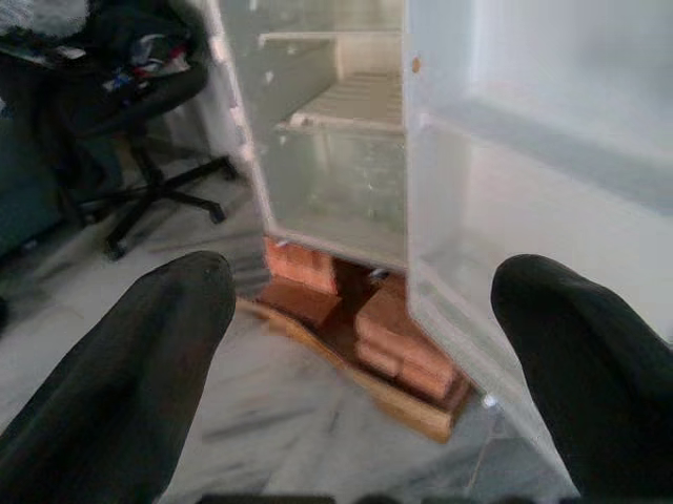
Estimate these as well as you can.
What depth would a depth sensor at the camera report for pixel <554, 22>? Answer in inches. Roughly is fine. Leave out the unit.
14

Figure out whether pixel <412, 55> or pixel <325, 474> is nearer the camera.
pixel <412, 55>

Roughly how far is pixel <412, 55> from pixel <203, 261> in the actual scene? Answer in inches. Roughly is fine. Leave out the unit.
17

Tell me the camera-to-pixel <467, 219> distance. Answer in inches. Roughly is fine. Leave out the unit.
24

